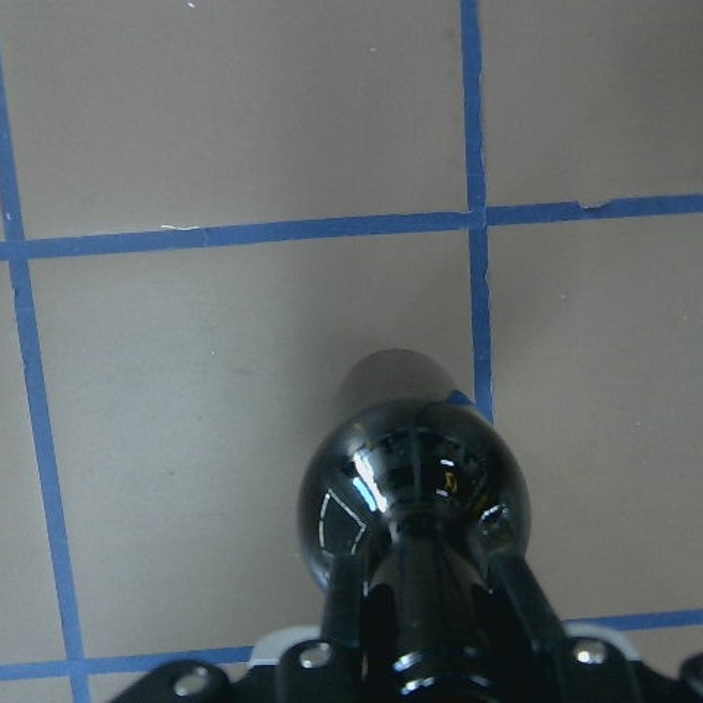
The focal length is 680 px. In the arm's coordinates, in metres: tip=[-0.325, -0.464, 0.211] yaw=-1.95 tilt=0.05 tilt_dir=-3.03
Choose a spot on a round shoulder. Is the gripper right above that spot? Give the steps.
Round shoulder: pixel (409, 485)
Going straight down, the gripper lands at: (389, 399)
Offset right in the image ≈ -0.002 m
Offset up in the image ≈ 0.016 m, after correcting for the viewing angle (in raw pixels, the point is below the landing spot)
Image right, in the arm's axes = (cos(yaw), sin(yaw)) = (cos(-1.95), sin(-1.95)) = (-0.370, -0.929)
Image up, in the arm's axes = (-sin(yaw), cos(yaw)) = (0.929, -0.370)
Move = offset right * image right + offset up * image up = -0.002 * (-0.370, -0.929) + 0.016 * (0.929, -0.370) = (0.016, -0.004) m
New position = tip + move = (-0.325, -0.464) + (0.016, -0.004) = (-0.309, -0.468) m
Length of the move = sqrt(0.016^2 + (-0.004)^2) = 0.016 m
Lined up (within 0.02 m)? 0.016 < 0.02, so yes
